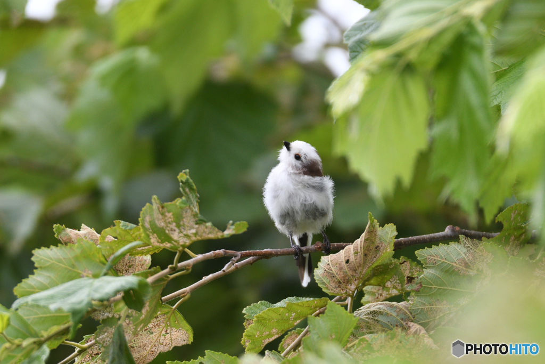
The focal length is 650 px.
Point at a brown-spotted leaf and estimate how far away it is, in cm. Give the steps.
Location: (180, 220)
Edges: (140, 219), (247, 224)
Size in the image = √((247 - 140)² + (224 - 219)²) = 107 px
Physical size ≈ 8.3 cm
Distance = focal length × physical size / size in the image = 650 × 8.3 / 107 = 50.4 cm
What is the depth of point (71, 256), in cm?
47.8
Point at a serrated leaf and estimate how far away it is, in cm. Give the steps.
Location: (463, 119)
Edges: (461, 205), (468, 27)
Size in the image = √((468 - 461)² + (205 - 27)²) = 178 px
Physical size ≈ 10.8 cm
Distance = focal length × physical size / size in the image = 650 × 10.8 / 178 = 39.4 cm
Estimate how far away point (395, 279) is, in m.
0.56
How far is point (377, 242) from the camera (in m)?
0.55
